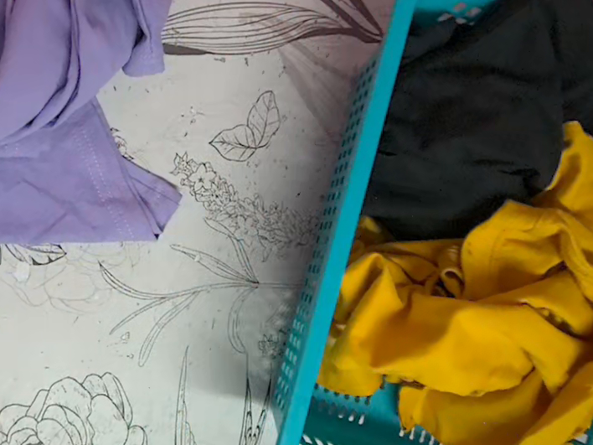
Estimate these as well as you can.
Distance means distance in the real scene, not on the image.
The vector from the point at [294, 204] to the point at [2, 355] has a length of 0.24 m.
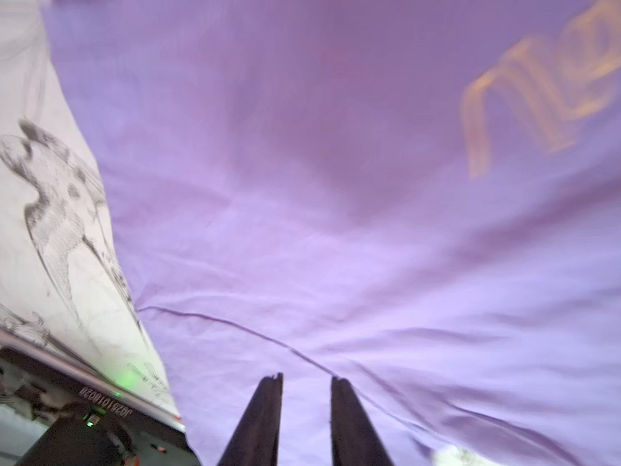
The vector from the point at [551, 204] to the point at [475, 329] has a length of 0.06 m.
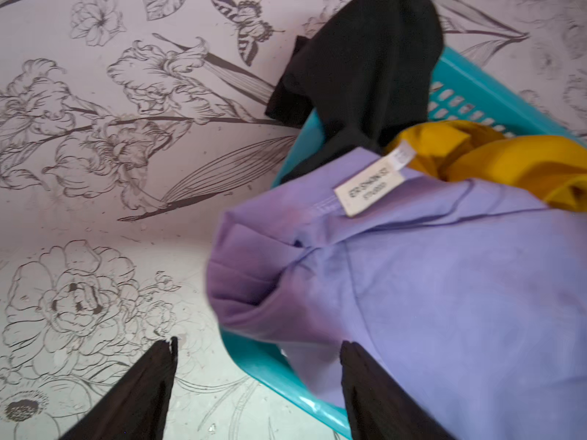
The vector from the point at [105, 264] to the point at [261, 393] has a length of 0.18 m.
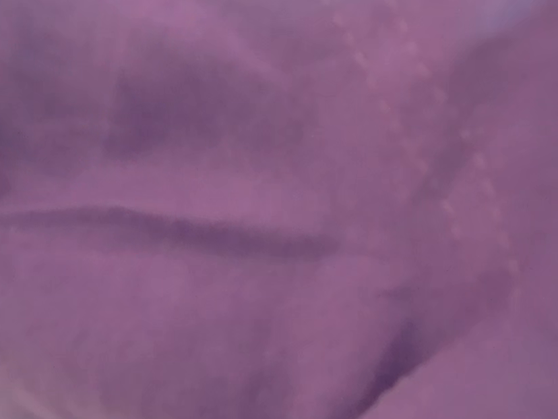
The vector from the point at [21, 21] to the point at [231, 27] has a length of 0.03 m.
